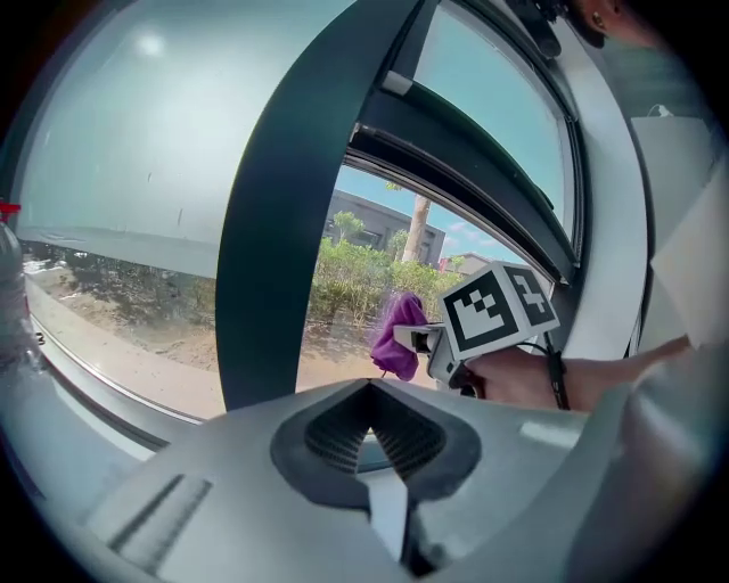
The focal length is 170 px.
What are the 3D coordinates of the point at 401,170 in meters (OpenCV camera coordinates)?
(0.054, -0.190, 0.227)

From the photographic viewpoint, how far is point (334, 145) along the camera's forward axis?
0.347ft

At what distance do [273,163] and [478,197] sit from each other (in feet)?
1.147

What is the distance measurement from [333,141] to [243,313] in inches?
5.91

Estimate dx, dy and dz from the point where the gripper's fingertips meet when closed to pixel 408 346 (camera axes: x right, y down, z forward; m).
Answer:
(0.048, 0.016, 0.107)

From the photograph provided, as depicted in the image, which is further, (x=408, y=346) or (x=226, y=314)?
(x=408, y=346)

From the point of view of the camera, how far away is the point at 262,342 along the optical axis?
12.8 cm

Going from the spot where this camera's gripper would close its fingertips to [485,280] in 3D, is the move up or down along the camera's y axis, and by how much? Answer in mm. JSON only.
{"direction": "up", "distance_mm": 64}

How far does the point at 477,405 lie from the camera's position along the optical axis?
62mm

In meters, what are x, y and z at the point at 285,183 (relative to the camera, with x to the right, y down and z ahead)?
(-0.058, -0.079, 0.104)

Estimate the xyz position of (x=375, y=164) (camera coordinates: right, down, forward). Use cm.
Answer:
(1.4, -19.6, 22.4)

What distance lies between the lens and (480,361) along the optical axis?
12.4 centimetres

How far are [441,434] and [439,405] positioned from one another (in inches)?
0.65

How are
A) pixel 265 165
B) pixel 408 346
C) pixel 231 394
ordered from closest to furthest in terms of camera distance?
pixel 265 165 < pixel 231 394 < pixel 408 346

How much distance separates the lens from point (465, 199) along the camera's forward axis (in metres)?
0.268

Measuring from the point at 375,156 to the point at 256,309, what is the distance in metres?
0.249

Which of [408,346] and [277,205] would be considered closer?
[277,205]

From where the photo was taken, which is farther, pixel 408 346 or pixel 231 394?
pixel 408 346

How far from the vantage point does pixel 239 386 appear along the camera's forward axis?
0.130 meters

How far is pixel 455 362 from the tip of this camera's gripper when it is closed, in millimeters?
73

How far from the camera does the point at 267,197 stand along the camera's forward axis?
4.05 inches

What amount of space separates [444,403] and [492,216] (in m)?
0.388

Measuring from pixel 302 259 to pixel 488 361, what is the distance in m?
0.171

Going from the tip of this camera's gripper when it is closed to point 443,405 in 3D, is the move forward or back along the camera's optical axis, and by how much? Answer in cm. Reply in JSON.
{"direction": "back", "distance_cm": 4.3}

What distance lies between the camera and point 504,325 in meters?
0.099

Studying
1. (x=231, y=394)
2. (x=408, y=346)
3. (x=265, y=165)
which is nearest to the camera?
(x=265, y=165)

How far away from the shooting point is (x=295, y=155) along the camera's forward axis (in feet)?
0.329
